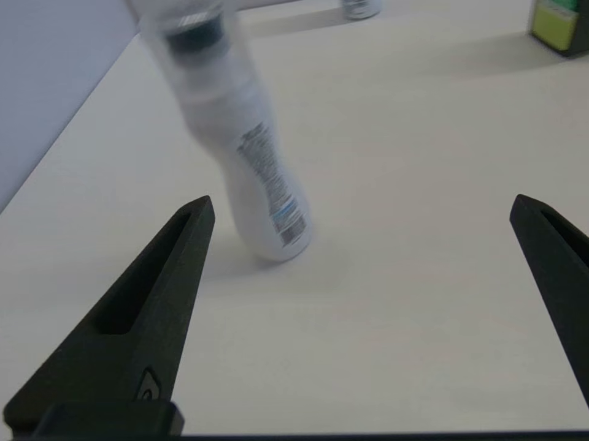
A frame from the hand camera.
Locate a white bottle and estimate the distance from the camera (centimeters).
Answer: x=246, y=154, 19.8 centimeters
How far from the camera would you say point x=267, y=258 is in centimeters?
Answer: 26.0 centimeters
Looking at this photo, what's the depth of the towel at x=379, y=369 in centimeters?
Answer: not in view
